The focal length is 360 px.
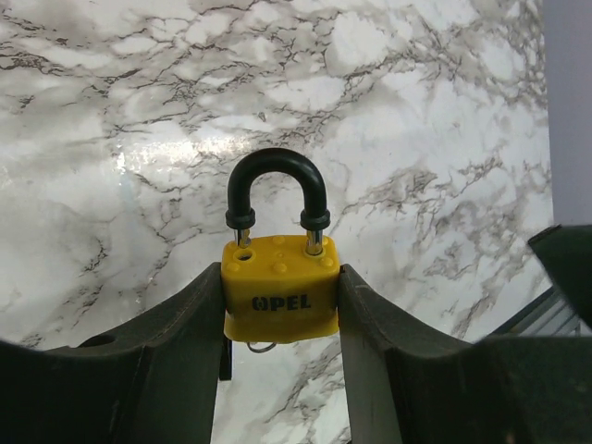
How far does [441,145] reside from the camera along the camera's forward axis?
37.5cm

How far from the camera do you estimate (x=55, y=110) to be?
180 millimetres

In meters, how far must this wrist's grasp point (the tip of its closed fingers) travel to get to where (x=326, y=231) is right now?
0.142

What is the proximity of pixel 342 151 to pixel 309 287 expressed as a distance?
0.186 meters

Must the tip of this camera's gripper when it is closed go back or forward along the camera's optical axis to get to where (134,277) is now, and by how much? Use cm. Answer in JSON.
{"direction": "forward", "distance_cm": 5.6}

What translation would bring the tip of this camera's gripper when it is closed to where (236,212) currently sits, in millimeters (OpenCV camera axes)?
(-15, -24, -26)

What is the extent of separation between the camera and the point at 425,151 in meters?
0.358

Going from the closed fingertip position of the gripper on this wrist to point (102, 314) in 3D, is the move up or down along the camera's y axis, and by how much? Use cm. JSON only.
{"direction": "down", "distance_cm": 2.9}

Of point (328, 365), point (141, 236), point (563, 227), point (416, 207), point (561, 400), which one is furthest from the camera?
point (416, 207)

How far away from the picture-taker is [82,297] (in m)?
0.190

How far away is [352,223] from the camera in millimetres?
304

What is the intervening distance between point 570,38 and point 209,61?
563 mm

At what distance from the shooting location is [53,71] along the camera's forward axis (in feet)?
0.588

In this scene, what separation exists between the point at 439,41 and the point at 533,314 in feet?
1.332

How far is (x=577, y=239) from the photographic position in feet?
0.514

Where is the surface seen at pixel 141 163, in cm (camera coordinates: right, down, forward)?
(-8.9, -3.6, 20.5)

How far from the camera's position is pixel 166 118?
212mm

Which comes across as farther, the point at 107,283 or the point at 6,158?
the point at 107,283

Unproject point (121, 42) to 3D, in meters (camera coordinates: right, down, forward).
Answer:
(-0.097, -0.101, 0.197)

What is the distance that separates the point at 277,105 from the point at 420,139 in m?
0.166

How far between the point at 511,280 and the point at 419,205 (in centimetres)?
22.5

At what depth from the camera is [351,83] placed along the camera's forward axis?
0.977ft

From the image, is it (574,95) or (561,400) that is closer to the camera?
(561,400)

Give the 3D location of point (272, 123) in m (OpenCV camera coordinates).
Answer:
(-0.018, -0.072, 0.255)

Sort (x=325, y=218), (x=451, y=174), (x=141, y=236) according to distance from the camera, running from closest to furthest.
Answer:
1. (x=325, y=218)
2. (x=141, y=236)
3. (x=451, y=174)

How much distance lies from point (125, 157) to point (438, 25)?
336 mm

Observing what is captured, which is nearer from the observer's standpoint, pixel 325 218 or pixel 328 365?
pixel 325 218
